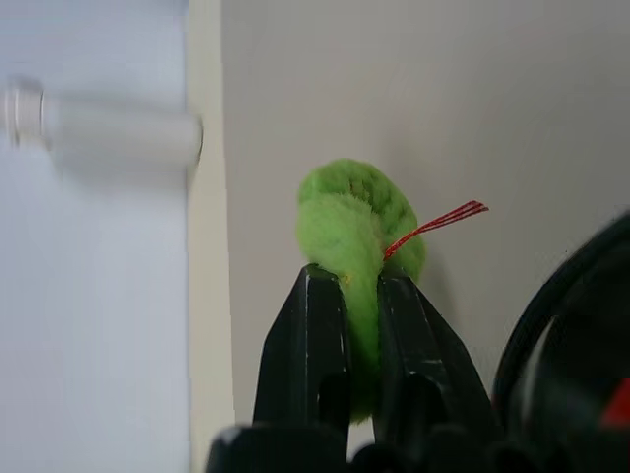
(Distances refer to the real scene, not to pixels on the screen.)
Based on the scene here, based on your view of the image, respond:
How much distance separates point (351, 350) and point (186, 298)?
0.574m

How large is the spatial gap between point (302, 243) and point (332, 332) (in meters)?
0.030

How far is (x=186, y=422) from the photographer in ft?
1.957

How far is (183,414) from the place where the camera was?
0.597 meters

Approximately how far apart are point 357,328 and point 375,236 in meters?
0.025

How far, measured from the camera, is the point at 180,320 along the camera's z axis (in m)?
0.613

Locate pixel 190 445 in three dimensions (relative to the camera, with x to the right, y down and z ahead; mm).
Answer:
(-189, 312, 584)

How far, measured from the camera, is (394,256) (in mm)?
93

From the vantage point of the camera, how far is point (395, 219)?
0.337ft

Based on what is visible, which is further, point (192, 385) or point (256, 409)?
point (192, 385)

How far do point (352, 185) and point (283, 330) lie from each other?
4.8 centimetres

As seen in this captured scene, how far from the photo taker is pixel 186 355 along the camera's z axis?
596mm

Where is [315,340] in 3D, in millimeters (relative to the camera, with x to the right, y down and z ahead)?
(0, 16, 63)

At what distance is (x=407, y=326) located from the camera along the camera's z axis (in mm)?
66

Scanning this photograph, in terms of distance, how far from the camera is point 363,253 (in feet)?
0.264

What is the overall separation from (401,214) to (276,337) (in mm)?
54

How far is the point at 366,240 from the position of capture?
0.083 meters

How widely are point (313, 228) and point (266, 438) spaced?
4.7cm

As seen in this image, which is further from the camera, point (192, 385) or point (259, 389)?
point (192, 385)

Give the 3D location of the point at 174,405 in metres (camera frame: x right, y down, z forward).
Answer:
(-0.216, 0.255, 0.594)
